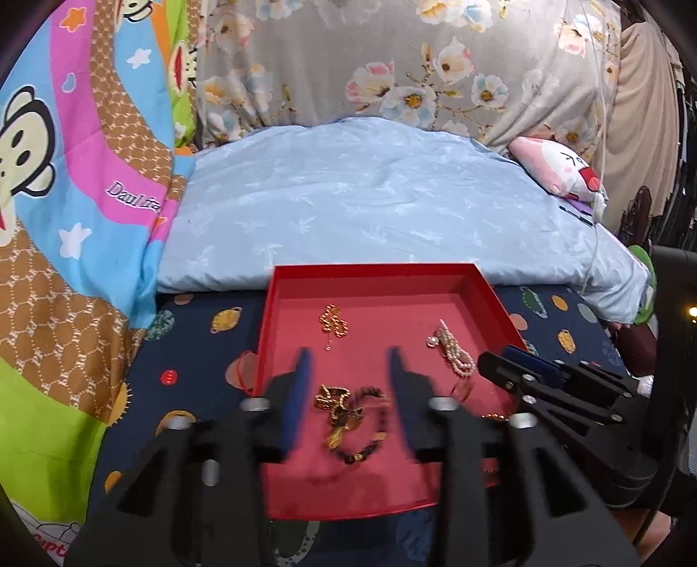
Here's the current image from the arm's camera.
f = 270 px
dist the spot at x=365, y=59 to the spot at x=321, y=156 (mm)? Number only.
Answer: 460
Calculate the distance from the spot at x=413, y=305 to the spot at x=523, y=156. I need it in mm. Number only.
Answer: 956
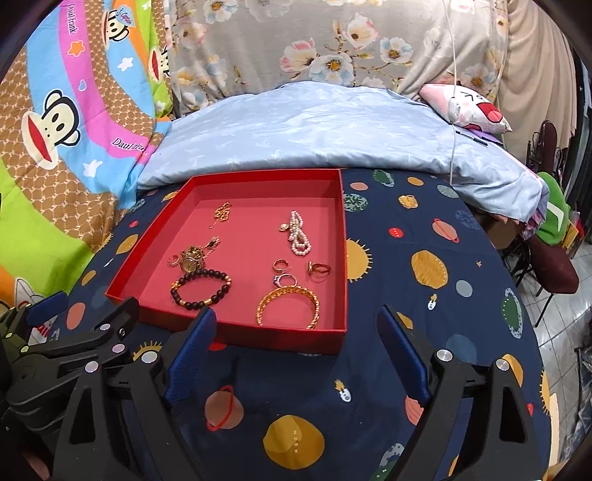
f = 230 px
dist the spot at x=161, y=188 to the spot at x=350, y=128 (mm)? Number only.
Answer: 486
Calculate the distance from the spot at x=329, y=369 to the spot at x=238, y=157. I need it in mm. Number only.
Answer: 396
